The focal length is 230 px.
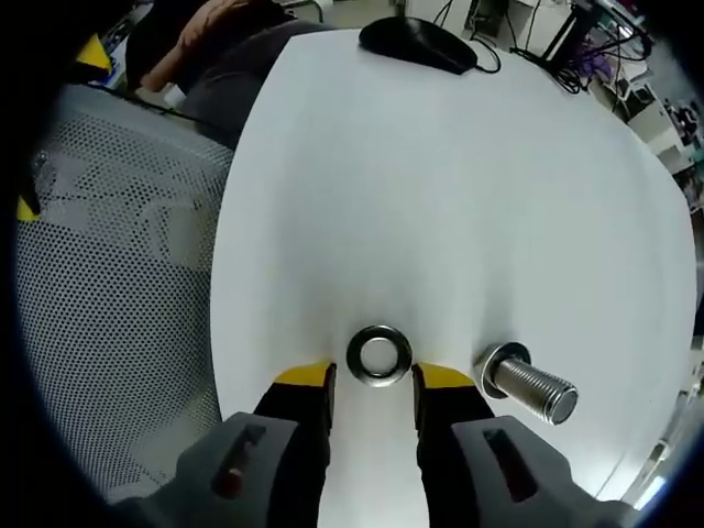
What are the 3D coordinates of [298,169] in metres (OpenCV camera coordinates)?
(-0.045, -0.061, 0.142)

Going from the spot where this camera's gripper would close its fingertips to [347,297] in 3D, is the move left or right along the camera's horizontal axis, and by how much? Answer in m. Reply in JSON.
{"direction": "left", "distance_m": 0.023}

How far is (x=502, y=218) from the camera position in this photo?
134 millimetres

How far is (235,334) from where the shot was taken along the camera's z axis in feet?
0.432

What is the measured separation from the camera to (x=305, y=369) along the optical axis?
97mm

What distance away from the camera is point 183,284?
0.145m

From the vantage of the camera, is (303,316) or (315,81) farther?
(315,81)

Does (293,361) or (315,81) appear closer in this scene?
(293,361)

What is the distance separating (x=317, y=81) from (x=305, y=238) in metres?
0.141

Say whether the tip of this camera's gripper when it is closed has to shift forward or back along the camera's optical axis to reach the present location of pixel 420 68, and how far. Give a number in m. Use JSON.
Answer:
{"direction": "forward", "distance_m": 0.024}

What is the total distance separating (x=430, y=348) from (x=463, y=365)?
0.026 metres

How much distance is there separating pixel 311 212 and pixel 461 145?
0.374 ft

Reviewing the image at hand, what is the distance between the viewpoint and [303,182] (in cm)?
14.1

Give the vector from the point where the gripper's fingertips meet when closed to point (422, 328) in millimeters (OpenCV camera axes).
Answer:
(22, -15, 1)

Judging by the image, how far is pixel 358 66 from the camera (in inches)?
6.04

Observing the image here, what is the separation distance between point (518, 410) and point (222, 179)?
0.973 ft

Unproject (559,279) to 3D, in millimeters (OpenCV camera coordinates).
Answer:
(143, 15, 127)

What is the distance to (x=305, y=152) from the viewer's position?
0.144 meters

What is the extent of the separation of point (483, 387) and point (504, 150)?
0.166 meters

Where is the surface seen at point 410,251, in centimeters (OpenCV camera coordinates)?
(2.6, -0.5, 13.4)

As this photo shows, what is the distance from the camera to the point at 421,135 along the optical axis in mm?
142

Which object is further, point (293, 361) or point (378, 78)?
point (378, 78)

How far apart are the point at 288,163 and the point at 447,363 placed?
0.167m

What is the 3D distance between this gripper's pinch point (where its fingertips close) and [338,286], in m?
0.049

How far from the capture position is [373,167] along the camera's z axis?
14.0cm
